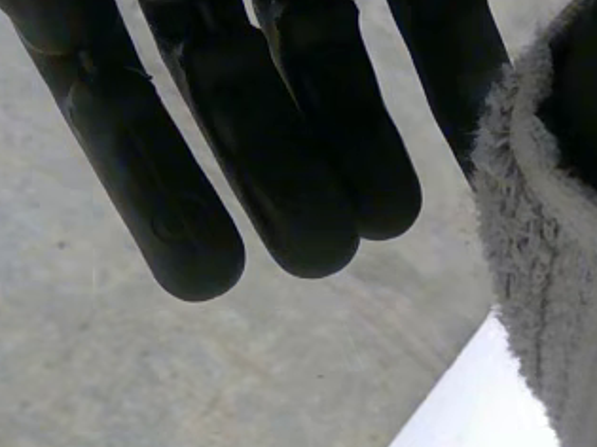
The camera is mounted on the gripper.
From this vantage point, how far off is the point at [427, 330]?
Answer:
67.0 cm
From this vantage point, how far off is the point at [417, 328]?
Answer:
66.9 cm
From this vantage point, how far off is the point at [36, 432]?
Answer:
59.2 cm
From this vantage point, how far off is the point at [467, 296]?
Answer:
68.4 cm
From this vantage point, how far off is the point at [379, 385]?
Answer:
65.2 cm
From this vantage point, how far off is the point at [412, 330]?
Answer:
66.7 cm
